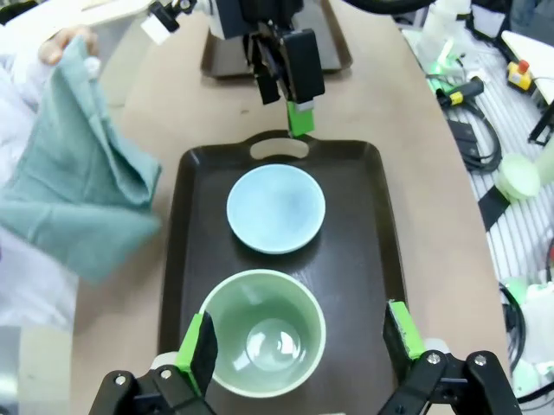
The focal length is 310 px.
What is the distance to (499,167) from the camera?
1.943 ft

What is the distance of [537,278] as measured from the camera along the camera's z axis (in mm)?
501

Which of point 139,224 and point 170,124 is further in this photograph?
point 170,124

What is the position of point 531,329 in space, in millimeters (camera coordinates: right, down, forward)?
(453, 192, 420)

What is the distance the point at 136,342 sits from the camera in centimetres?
33.8

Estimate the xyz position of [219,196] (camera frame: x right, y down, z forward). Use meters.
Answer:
(-0.088, -0.039, 0.424)

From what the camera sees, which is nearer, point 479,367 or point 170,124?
point 479,367

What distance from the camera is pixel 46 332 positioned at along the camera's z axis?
107.5 centimetres

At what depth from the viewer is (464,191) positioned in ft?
1.419

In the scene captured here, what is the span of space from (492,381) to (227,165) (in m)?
0.422

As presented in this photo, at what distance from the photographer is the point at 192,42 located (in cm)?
59.6

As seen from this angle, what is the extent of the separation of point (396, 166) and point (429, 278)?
177 millimetres

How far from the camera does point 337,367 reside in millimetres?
326

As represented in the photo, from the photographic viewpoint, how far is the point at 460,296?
0.362 metres

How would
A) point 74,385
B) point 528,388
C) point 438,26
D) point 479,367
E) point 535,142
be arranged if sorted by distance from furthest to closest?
1. point 438,26
2. point 535,142
3. point 528,388
4. point 74,385
5. point 479,367

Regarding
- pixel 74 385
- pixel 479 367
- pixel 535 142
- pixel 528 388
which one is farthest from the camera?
pixel 535 142

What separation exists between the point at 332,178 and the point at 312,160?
0.043 metres

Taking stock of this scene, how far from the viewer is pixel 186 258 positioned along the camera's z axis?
38.4 centimetres

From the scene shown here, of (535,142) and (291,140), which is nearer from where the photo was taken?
(291,140)

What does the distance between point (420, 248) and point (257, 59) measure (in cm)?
30.8

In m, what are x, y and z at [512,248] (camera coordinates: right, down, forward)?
(0.493, 0.052, 0.549)

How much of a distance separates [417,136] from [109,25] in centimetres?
100.7

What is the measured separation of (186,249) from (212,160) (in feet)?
0.458
